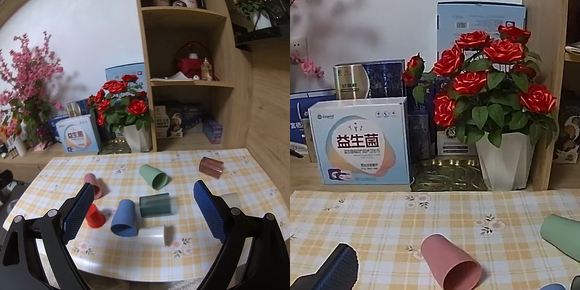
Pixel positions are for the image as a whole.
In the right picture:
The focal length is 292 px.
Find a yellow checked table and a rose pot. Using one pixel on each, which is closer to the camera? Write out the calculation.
Yellow checked table: pixel (381, 239), depth ≈ 55.9 cm
Rose pot: pixel (504, 159), depth ≈ 71.2 cm
Depths: 55.9 < 71.2
Closer: yellow checked table
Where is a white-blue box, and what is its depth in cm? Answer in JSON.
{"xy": [359, 149], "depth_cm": 75.3}
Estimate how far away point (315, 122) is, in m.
0.706
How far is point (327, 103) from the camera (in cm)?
72.0
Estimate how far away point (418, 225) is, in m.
0.609
